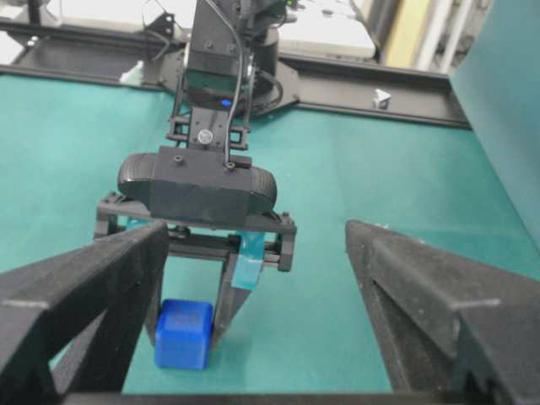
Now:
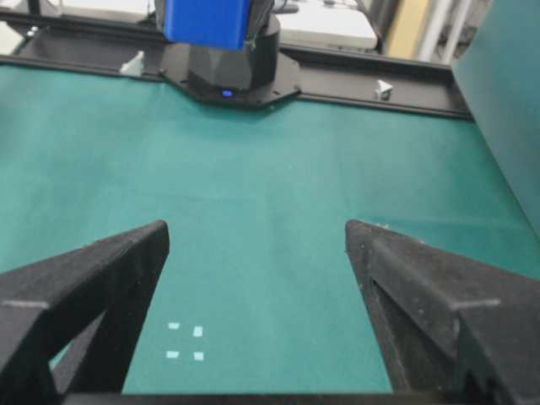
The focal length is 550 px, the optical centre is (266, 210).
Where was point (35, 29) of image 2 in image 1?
[34, 38]
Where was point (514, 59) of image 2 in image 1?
[511, 68]
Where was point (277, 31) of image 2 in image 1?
[276, 41]
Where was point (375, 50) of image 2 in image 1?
[373, 59]
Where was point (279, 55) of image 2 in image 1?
[278, 64]
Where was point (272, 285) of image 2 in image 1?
[271, 293]
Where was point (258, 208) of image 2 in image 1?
hidden
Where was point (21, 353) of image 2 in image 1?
on the gripper
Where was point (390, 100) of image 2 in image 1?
[388, 109]
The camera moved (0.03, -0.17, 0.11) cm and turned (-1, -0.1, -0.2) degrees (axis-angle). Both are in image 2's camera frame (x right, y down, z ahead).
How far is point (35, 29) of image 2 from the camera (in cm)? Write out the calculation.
Match in image 1: (34, 38)
Lens distortion: small
Without the rotation = (34, 38) rotated by (1, 0.1, 0.2) degrees = (34, 27)
Shift in y = 27 - 29 = -2 px, too small to triangulate
Estimated depth ~ 78.8 cm
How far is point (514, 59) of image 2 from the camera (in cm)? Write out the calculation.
Match in image 1: (511, 68)
Lens distortion: small
Without the rotation = (511, 68) rotated by (1, 0.1, 0.2) degrees = (514, 58)
Shift in y = 58 - 59 = -1 px, too small to triangulate
Estimated depth ~ 69.5 cm
